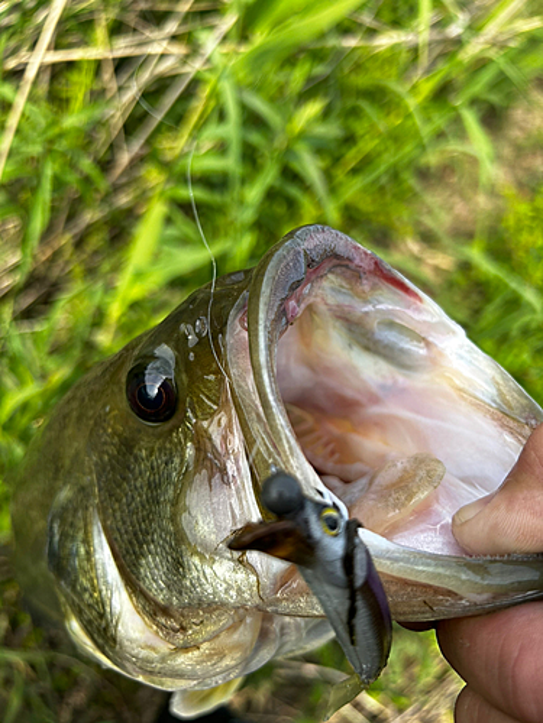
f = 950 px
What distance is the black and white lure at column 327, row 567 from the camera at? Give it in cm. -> It's about 21.6 centimeters away.
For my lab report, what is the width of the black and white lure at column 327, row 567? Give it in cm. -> I'd estimate 1.5 centimeters.
